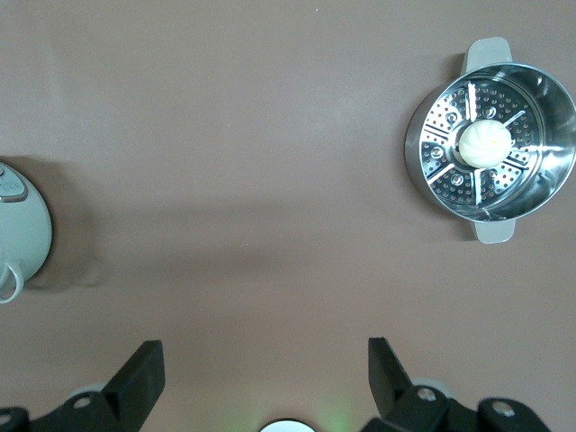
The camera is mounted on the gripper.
The point at x=384, y=102 and the point at x=416, y=344: distance?
[A] 669 millimetres
[B] 457 millimetres
Answer: B
For this image, determine the depth of the point at x=487, y=372.
[A] 1366 millimetres
[B] 678 millimetres
Answer: B
Need to know if the point at x=270, y=411 is further from the camera than the point at x=89, y=38.
[A] Yes
[B] No
Answer: A
Compute the norm of the vector from the point at x=465, y=301 to the point at x=487, y=372.
[A] 160 millimetres
[B] 44 millimetres
[C] 84 millimetres
Answer: A
i need the depth for the point at x=416, y=344
[A] 412 millimetres
[B] 672 millimetres
Answer: B
What is the distance between the camera and the point at x=327, y=138?
[A] 602 millimetres
[B] 1291 millimetres
Answer: A
The point at x=465, y=301 — depth?
[A] 651 millimetres
[B] 302 millimetres
Answer: A
